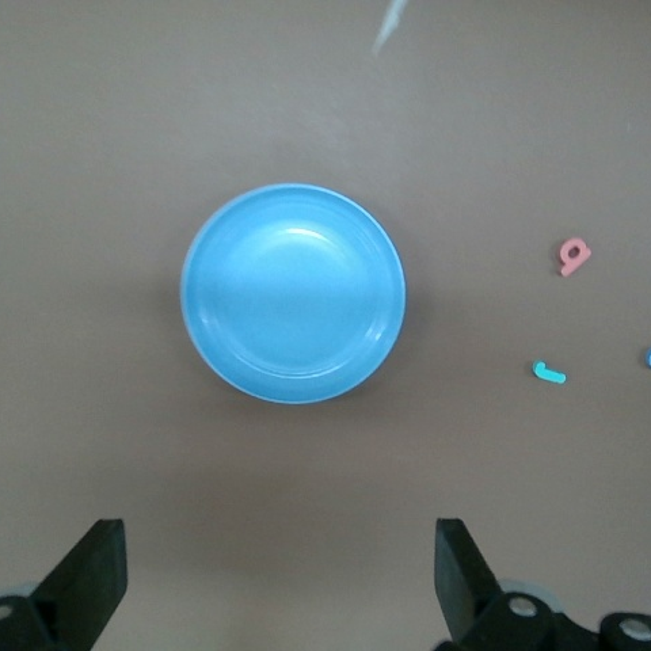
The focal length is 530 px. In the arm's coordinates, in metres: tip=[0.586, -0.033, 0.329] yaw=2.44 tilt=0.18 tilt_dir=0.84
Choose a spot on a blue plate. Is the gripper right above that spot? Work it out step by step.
Blue plate: at (293, 292)
Going straight down, the gripper lands at: (305, 302)
Error right in the image ~ -0.011 m
Error up in the image ~ 0.009 m
Image right, in the arm's axes = (cos(yaw), sin(yaw)) = (cos(2.44), sin(2.44)) = (-0.764, 0.645)
Image up, in the arm's axes = (-sin(yaw), cos(yaw)) = (-0.645, -0.764)
Move = error right * image right + error up * image up = -0.011 * (-0.764, 0.645) + 0.009 * (-0.645, -0.764) = (0.003, -0.014) m
Target = tip + move = (0.586, -0.033) + (0.003, -0.014) = (0.589, -0.047) m
Distance to move = sqrt(0.003**2 + (-0.014)**2) = 0.014 m
Lined up (within 0.02 m)? 0.014 < 0.02, so yes
